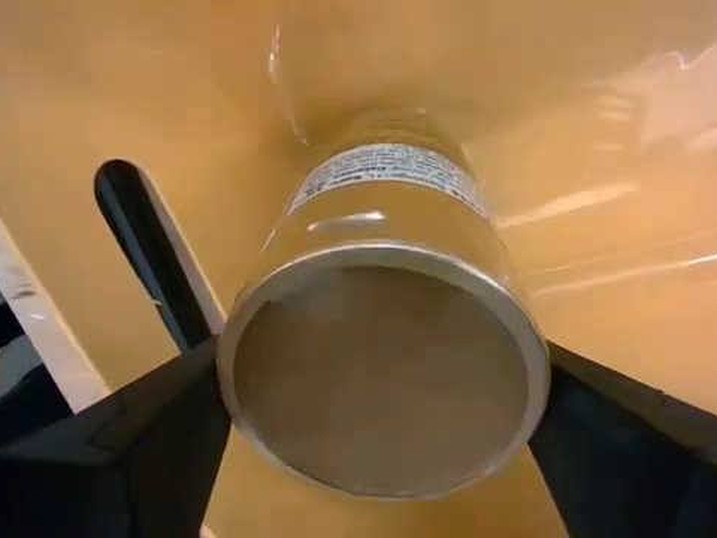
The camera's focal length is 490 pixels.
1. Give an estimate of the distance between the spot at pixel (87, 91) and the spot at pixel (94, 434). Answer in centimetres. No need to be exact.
The direct distance between the spot at pixel (87, 91) and the spot at pixel (94, 434) works out to 9 centimetres.
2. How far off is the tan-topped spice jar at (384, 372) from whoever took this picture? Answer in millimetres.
From the lens, the tan-topped spice jar at (384, 372) is about 89 millimetres away.
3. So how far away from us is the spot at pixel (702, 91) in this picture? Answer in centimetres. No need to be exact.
Seen from the camera, the spot at pixel (702, 91) lies at a depth of 16 centimetres.
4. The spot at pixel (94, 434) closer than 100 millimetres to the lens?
yes
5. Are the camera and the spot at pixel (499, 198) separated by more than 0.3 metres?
no
